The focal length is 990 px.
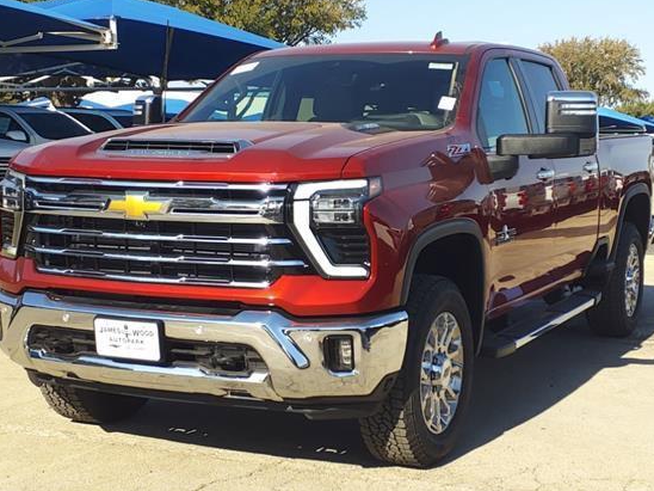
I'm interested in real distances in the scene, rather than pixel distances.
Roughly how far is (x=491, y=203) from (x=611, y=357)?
2381 mm

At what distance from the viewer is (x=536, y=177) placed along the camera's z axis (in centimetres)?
551

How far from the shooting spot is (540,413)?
17.6 ft

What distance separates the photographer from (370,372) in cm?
389

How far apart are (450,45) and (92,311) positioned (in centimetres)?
257

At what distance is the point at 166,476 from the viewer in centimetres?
446

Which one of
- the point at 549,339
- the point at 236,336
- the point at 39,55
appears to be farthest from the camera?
the point at 39,55

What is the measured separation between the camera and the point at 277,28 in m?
35.2

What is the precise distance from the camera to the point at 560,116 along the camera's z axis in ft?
16.4

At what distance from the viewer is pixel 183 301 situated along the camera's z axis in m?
4.05

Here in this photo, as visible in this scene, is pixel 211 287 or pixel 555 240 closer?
pixel 211 287

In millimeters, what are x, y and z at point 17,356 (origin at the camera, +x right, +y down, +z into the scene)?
(-1389, 498, 4421)

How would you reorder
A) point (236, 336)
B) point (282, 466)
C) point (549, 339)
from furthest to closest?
point (549, 339) > point (282, 466) > point (236, 336)

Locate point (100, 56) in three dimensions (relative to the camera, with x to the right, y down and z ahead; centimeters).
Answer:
(-450, -376, 1958)

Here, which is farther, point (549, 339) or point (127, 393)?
point (549, 339)

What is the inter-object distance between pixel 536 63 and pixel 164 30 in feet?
38.7

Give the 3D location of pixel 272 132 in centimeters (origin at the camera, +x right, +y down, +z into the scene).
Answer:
(-25, -52, 456)

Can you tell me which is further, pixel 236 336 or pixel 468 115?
pixel 468 115

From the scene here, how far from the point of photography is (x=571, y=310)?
237 inches

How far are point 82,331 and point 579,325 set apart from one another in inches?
189

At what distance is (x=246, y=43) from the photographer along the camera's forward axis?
18.6 metres

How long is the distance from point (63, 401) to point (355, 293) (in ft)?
6.63

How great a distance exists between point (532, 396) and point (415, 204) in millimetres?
2066
